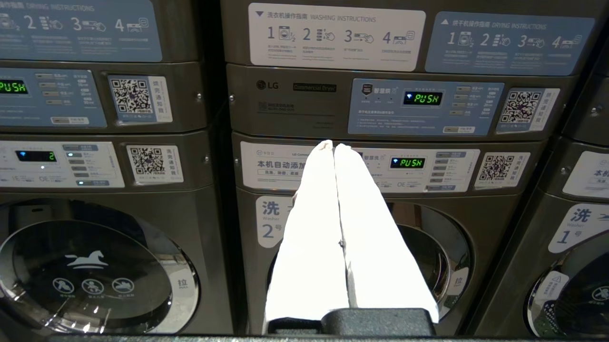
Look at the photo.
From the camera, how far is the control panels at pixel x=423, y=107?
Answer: I'd say 57.4 centimetres.
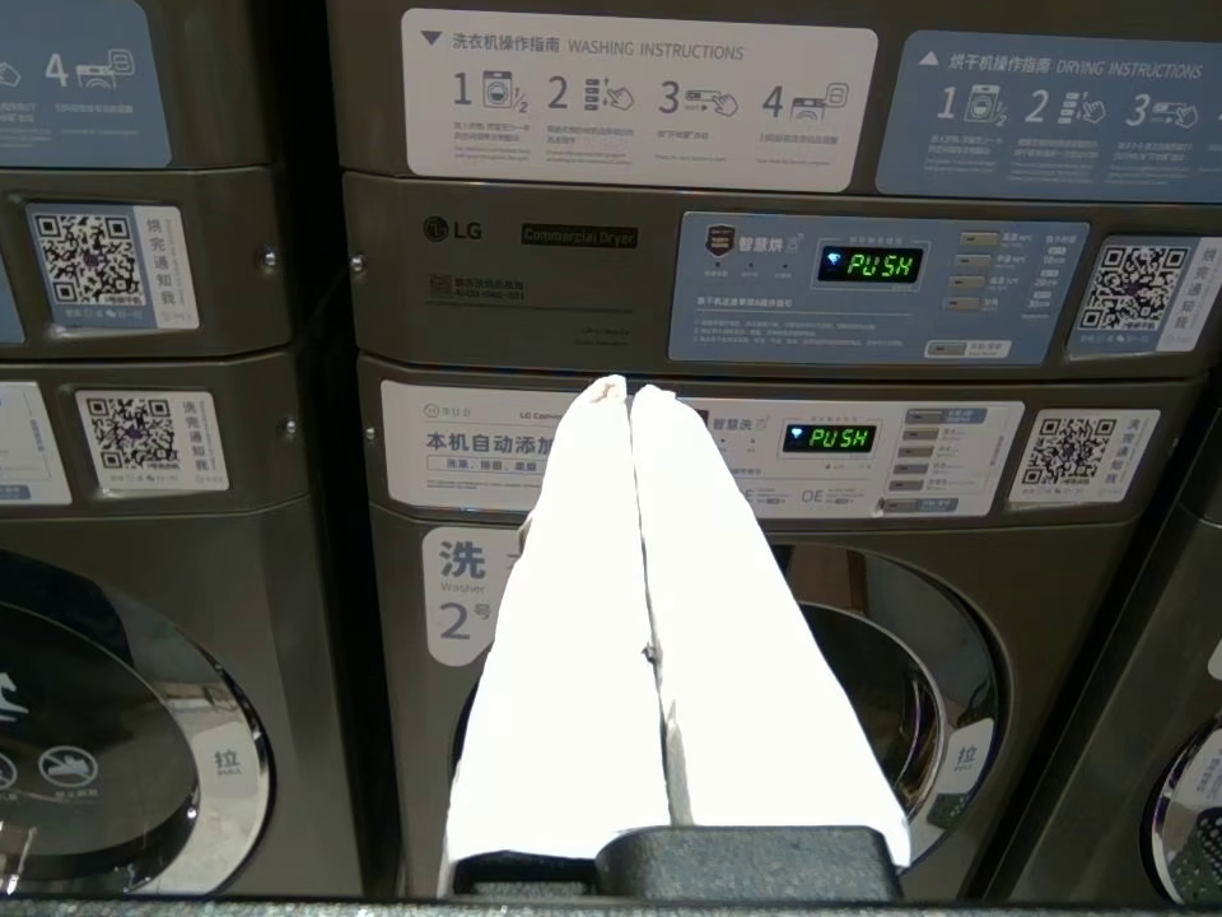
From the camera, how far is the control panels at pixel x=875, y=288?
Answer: I'd say 57.2 centimetres.
